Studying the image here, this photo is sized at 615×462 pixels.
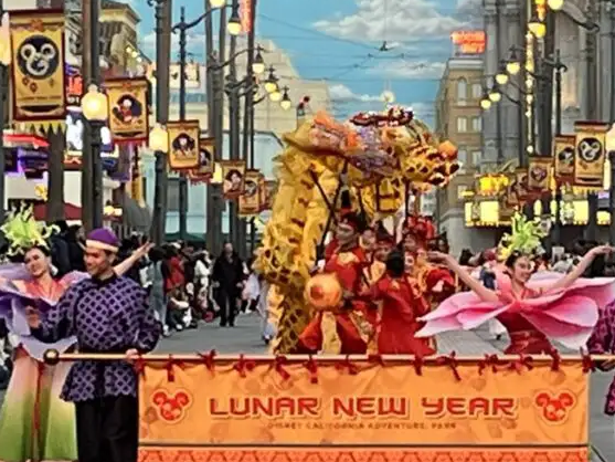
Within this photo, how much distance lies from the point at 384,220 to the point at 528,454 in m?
7.41

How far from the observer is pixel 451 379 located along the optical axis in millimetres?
14620

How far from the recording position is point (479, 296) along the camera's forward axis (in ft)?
55.9

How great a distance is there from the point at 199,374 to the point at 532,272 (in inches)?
212

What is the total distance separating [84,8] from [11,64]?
13.2 m

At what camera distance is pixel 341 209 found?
21.6 meters

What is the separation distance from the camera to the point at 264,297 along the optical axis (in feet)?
108

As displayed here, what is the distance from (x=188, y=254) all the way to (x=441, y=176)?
115ft

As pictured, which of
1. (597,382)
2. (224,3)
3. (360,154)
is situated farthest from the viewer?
(224,3)

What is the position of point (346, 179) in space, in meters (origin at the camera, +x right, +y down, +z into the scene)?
(0.35, -0.46, 21.77)

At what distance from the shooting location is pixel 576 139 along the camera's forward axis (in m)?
58.8

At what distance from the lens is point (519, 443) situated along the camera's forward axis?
47.9 ft

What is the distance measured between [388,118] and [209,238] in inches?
2290

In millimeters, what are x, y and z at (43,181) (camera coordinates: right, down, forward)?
(-7658, -1423, 70762)

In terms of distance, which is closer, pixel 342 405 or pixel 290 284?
pixel 342 405

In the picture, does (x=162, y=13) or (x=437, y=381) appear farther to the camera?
(x=162, y=13)

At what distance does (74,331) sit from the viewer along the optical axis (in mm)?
15196

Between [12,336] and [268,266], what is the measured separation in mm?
4260

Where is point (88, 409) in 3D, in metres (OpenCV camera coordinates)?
(-1.35, 1.10, 15.05)

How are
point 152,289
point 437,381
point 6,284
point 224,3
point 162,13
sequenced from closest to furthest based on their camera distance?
point 437,381 < point 6,284 < point 152,289 < point 162,13 < point 224,3

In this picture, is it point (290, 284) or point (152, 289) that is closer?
point (290, 284)

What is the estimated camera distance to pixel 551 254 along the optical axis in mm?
58769

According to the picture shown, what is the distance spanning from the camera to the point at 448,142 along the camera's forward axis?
22106 mm
